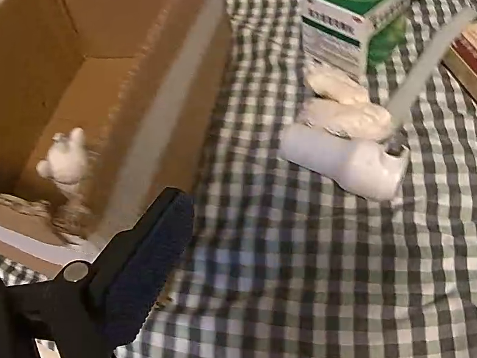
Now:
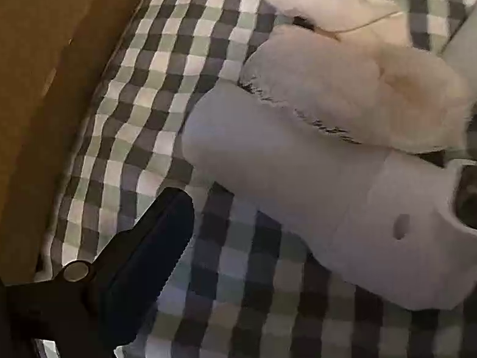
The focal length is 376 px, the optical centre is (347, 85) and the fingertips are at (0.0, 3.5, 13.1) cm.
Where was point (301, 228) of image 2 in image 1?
[330, 172]
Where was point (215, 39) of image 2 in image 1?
[277, 107]
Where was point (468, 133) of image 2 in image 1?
[397, 135]
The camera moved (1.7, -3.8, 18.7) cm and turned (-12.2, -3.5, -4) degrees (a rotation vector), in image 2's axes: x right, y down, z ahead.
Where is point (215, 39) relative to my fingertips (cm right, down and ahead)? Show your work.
Same point in image 1: (277, 107)
Lens distortion: small
With the camera's turn undone = (277, 107) rotated by (12.2, 3.5, 4) degrees = (301, 22)
Shift in x = 301 - 215 = 86 px
Pixels from centre = 301 - 347 = -46 px
Depth = (focal length * move right - pixels from centre * move ahead) / shift = (376 * 1.7 - (-46) * 18.7) / 86 = (639.2 - (-860.2)) / 86 = 1499.4 / 86 = 17.4 cm
Right of the camera ≈ -6.4 cm
Down from the camera ≈ -2.3 cm
Offset = (right, down, depth) - fingertips = (-6.4, -2.3, 17.4) - (0.0, 3.5, 13.1) = (-6.4, -5.8, 4.3) cm
If I closed now, would that point be between the fingertips? no
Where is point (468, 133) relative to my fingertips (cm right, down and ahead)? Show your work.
Same point in image 1: (397, 135)
Lens distortion: small
With the camera's turn undone = (397, 135) rotated by (12.2, 3.5, 4) degrees = (419, 59)
Shift in y = 59 - 133 = -74 px
Pixels from centre = 59 - 85 = -26 px
Depth = (focal length * move down - pixels from centre * move ahead) / shift = (376 * (-3.8) - (-26) * 18.7) / (-74) = (-1428.8 - (-486.2)) / (-74) = -942.6 / (-74) = 12.7 cm
Right of the camera ≈ 4.3 cm
Down from the camera ≈ 1.7 cm
Offset = (right, down, depth) - fingertips = (4.3, 1.7, 12.7) - (0.0, 3.5, 13.1) = (4.3, -1.8, -0.4) cm
If I closed now, would that point be between the fingertips? no
